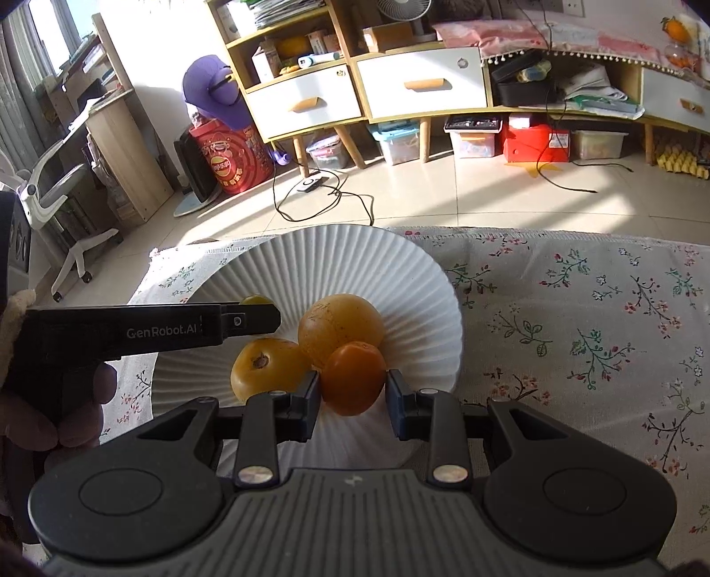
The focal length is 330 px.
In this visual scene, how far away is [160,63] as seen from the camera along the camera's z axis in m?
1.039

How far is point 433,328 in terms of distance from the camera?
0.178 metres

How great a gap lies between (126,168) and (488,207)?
5.432ft

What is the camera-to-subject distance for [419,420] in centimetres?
9.3

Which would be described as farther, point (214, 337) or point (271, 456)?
point (214, 337)

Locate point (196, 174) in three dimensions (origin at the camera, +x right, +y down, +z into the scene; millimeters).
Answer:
(-633, -514, 1166)

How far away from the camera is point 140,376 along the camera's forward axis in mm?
254

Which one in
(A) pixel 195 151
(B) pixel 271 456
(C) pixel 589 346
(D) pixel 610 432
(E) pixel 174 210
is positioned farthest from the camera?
(E) pixel 174 210

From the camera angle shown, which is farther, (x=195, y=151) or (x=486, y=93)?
(x=195, y=151)

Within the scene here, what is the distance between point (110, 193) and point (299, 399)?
6.162ft

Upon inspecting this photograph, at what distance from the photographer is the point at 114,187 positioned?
1.312 meters

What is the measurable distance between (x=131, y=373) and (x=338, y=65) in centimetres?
93.8

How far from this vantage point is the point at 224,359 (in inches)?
8.82

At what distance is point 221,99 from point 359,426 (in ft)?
3.971

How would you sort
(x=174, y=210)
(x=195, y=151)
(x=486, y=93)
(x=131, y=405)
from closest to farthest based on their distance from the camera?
(x=131, y=405), (x=486, y=93), (x=195, y=151), (x=174, y=210)

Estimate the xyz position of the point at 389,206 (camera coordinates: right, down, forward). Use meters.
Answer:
(0.106, -0.268, 0.901)

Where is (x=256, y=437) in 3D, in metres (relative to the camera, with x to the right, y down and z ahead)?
(-0.022, 0.031, 0.069)

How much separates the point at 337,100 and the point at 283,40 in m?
0.325

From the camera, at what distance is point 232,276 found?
0.255 m

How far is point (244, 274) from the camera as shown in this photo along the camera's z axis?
0.842ft

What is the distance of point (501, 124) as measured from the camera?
32.97 inches

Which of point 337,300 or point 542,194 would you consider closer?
point 337,300
